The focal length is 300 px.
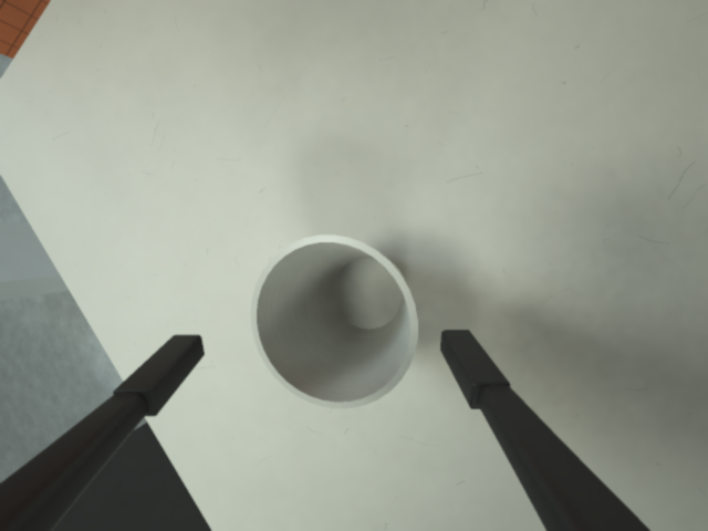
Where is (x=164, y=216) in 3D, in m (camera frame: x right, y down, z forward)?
(-0.150, -0.039, 0.240)

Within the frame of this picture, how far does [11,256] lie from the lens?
100.4cm

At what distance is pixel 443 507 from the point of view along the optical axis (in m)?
0.20

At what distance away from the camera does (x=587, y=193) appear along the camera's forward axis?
164 mm

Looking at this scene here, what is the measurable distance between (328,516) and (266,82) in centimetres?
31.4

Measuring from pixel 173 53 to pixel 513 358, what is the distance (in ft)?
1.04

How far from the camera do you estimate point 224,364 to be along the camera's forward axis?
0.777 feet

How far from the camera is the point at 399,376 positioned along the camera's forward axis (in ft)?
0.40

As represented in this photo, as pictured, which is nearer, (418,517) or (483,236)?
(483,236)

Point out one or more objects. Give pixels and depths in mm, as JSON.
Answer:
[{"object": "cup", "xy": [334, 321], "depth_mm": 194}]

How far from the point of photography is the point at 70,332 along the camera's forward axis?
1.41m

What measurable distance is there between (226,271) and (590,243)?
9.25 inches

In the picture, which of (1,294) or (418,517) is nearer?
(418,517)

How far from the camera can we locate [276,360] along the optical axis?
0.14 meters

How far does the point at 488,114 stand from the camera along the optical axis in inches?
6.81

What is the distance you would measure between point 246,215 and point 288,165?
0.157 ft

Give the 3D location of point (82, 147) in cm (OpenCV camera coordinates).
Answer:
(-23.0, -10.0, 25.6)
